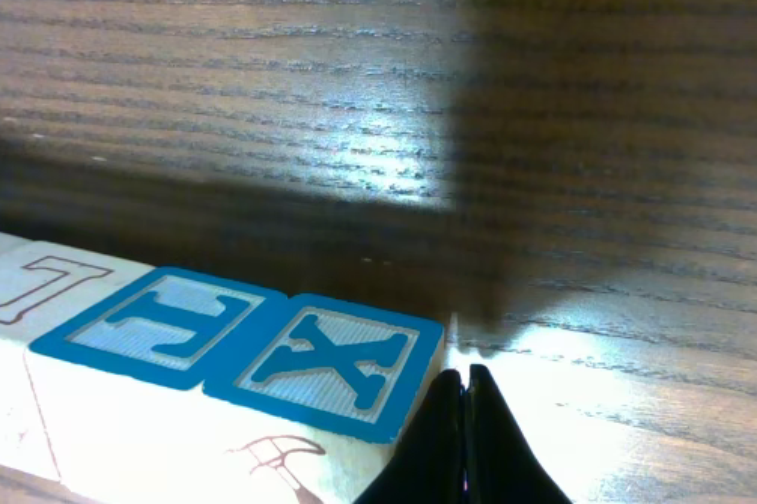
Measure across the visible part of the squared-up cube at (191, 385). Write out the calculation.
Actual size: about 7.1 cm
Edge pixels: (36, 385), (426, 385)
Apparent size = 426 - 36 = 390 px
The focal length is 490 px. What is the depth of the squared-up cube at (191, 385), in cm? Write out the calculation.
Depth = focal length * actual size / apparent size = 490 * 7.1 / 390 = 8.9 cm
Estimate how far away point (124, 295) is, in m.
0.099
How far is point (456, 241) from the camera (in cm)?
9.4
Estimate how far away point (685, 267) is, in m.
0.087
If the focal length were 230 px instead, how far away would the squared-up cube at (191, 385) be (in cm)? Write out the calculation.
Depth = focal length * actual size / apparent size = 230 * 7.1 / 390 = 4.2 cm
